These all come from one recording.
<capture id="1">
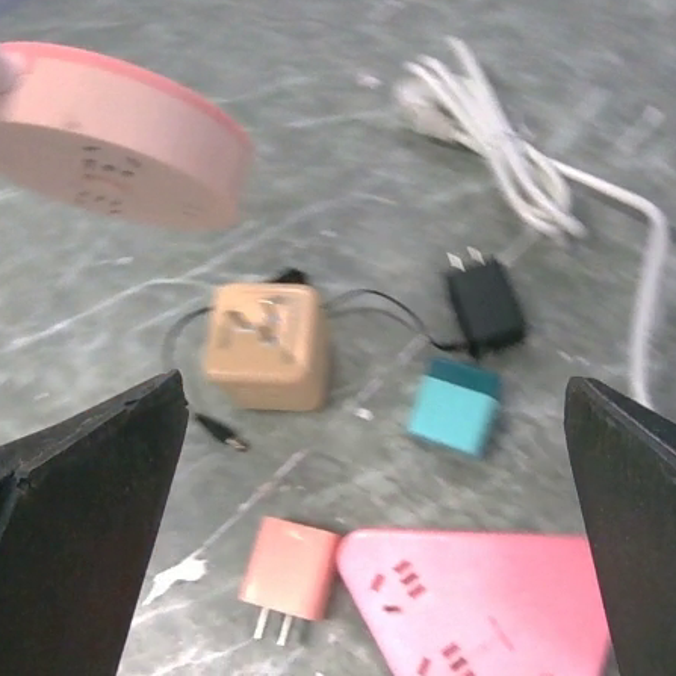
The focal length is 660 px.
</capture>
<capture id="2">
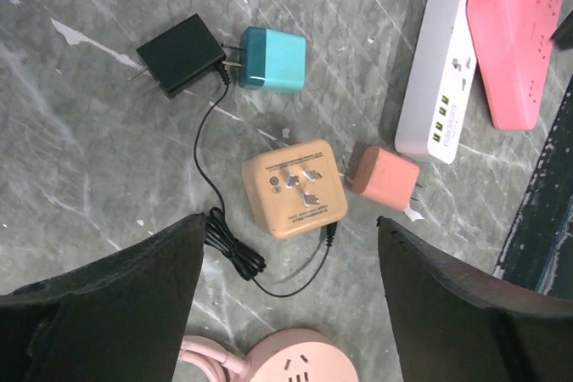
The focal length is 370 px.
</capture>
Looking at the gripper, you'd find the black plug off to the left in this shot.
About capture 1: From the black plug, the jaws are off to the left as seen in the photo.
